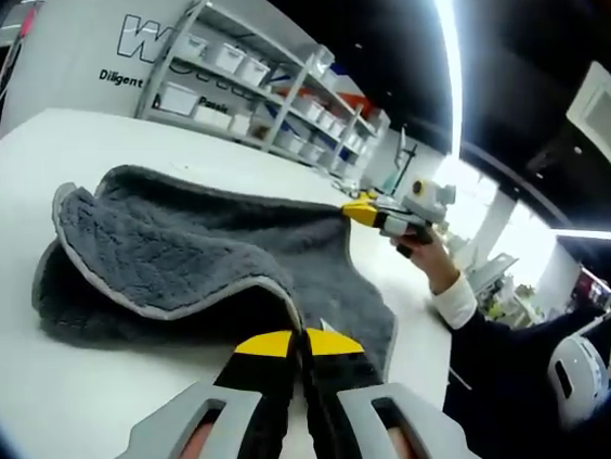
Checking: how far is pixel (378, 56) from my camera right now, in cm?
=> 269.2 centimetres
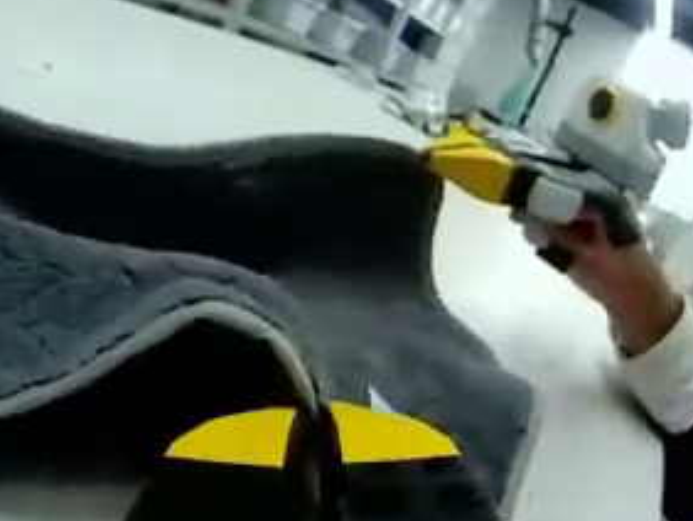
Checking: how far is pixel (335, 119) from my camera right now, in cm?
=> 83.2 centimetres
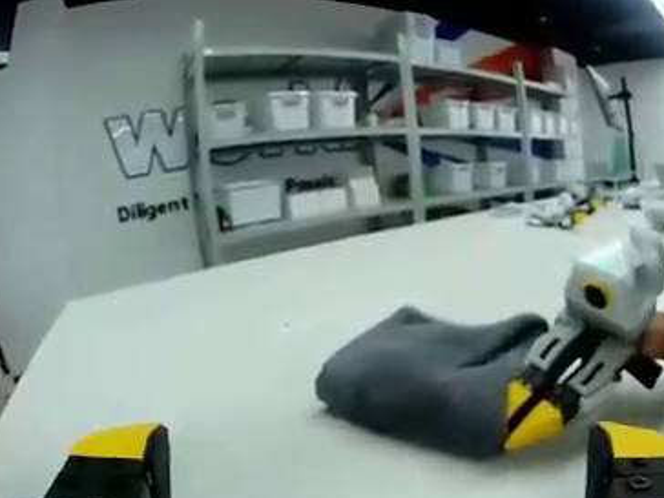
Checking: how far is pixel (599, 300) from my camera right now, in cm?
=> 24.3 centimetres
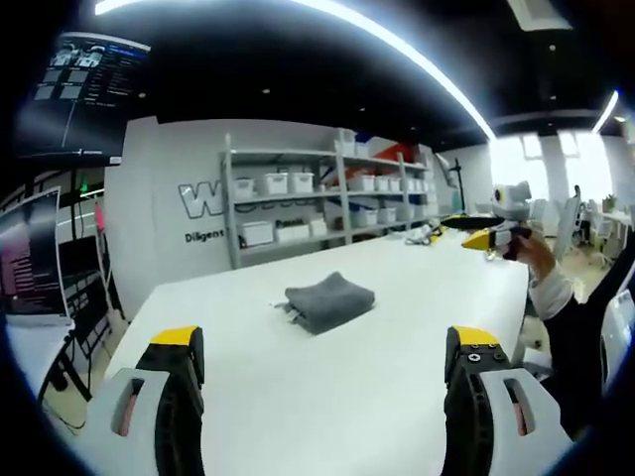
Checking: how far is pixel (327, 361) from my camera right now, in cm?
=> 32.3 centimetres
